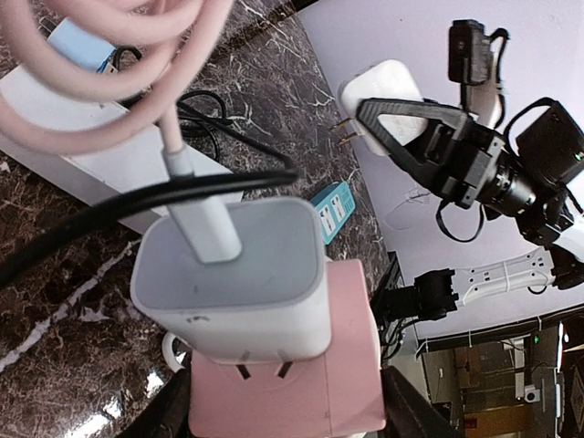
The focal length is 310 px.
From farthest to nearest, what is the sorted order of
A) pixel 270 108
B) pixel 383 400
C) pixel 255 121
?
pixel 270 108, pixel 255 121, pixel 383 400

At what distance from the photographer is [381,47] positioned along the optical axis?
26.41 inches

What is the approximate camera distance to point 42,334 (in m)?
0.129

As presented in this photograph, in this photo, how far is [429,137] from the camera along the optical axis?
211 millimetres

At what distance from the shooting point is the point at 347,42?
0.706 m

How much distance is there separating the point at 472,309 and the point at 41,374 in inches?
34.34

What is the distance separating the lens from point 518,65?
521mm

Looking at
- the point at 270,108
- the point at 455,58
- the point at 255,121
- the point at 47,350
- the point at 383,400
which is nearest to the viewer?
the point at 383,400

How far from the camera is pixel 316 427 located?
0.074m

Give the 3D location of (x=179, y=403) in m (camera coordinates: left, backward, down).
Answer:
(0.030, -0.076, 0.053)

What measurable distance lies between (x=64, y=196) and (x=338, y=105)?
2.182 feet

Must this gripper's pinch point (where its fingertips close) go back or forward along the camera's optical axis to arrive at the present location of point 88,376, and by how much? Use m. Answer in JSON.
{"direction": "forward", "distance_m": 0.051}

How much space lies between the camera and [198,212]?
0.056m

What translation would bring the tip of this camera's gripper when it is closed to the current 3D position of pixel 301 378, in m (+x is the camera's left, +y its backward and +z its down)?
(-0.003, 0.011, -0.009)

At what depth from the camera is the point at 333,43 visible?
0.723 m

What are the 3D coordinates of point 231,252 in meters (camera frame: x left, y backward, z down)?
(0.011, -0.062, 0.006)

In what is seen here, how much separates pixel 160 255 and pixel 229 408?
0.158ft

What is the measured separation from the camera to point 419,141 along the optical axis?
0.715ft

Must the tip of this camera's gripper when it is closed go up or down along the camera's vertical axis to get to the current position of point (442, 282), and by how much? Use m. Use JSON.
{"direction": "down", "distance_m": 0.058}

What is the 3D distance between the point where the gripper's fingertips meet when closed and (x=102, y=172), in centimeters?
13.1

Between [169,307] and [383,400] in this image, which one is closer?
[169,307]

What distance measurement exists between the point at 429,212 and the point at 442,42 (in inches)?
16.63

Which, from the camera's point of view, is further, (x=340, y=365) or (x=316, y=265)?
(x=340, y=365)

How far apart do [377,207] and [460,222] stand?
0.713ft

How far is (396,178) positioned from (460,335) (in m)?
0.462

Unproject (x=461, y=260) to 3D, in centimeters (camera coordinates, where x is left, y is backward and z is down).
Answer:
(-44.8, -70.2, 10.0)
